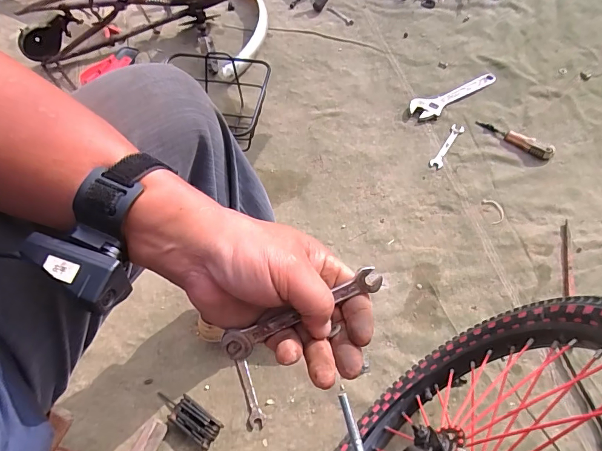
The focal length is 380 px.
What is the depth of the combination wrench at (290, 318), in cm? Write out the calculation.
Edge pixels: (225, 349), (382, 276)
Actual span across the view ≈ 12.2 cm
Span in the image = sqrt((382 - 225)^2 + (349 - 276)^2) = 173 px
Depth = focal length * actual span / span in the image = 380 * 12.2 / 173 = 26.8 cm
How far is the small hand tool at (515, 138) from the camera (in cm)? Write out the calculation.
Edge pixels: (475, 123), (553, 155)
Actual span across the view ≈ 19.8 cm
Span in the image = sqrt((553 - 475)^2 + (155 - 123)^2) = 84 px
Depth = focal length * actual span / span in the image = 380 * 19.8 / 84 = 89.6 cm
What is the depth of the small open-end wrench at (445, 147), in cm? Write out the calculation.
Edge pixels: (460, 125), (434, 167)
Actual span across the view ≈ 11.6 cm
Span in the image = sqrt((460 - 434)^2 + (167 - 125)^2) = 49 px
Depth = focal length * actual span / span in the image = 380 * 11.6 / 49 = 90.0 cm
